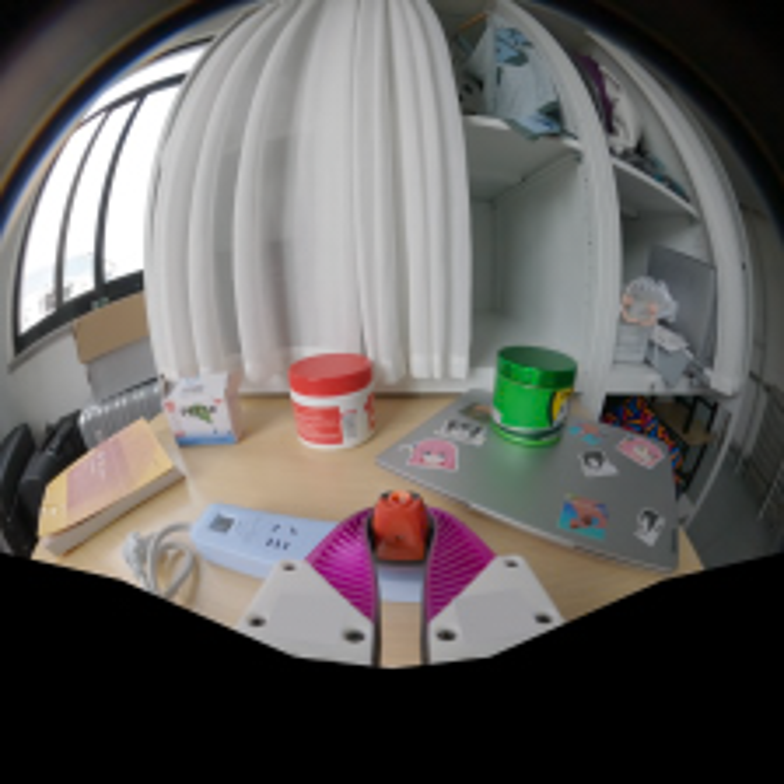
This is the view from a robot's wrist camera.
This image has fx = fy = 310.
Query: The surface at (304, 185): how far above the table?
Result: approximately 318 mm
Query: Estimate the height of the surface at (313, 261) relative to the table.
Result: approximately 201 mm
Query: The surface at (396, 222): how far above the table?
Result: approximately 244 mm
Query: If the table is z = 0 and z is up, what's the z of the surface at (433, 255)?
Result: approximately 201 mm
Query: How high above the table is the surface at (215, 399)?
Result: approximately 61 mm
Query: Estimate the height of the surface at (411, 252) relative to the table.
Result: approximately 205 mm
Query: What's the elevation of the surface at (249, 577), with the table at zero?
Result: approximately 0 mm
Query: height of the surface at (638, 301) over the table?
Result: approximately 164 mm
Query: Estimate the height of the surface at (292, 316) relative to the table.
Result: approximately 128 mm
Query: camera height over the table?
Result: approximately 194 mm
